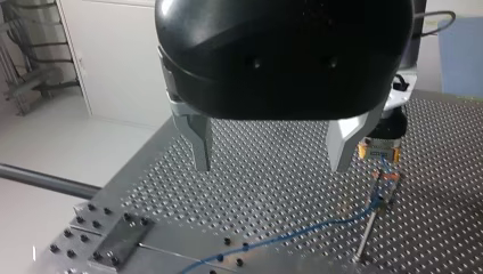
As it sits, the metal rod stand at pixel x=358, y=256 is 9.6 centimeters tall.
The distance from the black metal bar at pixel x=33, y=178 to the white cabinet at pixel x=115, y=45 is 123.2 centimeters.
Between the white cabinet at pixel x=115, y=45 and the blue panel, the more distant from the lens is the white cabinet.
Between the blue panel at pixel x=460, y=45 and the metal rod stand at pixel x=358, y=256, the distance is 104.7 centimeters.
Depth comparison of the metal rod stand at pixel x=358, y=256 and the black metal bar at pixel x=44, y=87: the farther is the black metal bar.
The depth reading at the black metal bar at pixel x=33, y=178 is 69.1 centimeters.
